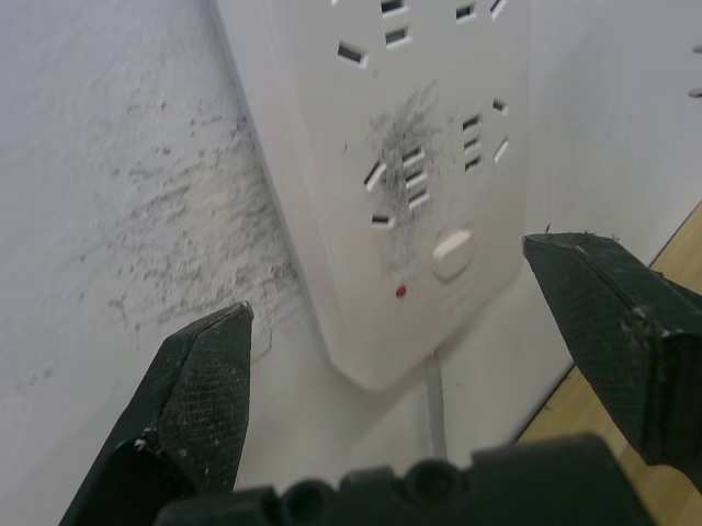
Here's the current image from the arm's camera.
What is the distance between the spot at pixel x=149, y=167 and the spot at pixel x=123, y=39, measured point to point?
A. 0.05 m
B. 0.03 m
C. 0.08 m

B

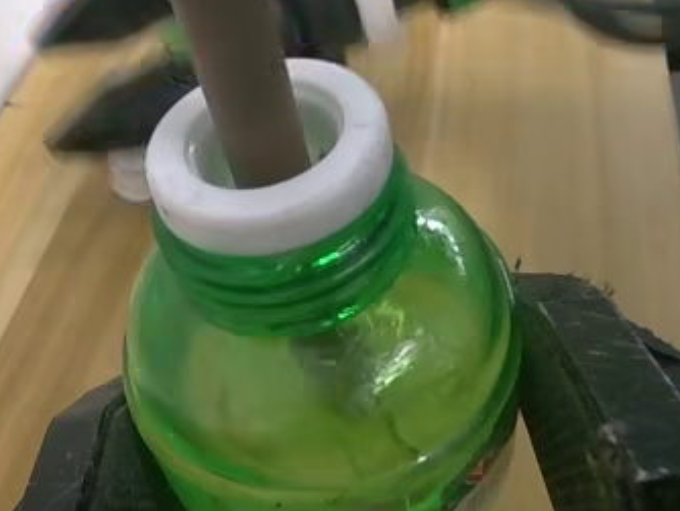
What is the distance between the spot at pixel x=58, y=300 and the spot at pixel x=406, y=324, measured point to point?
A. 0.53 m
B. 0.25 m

B

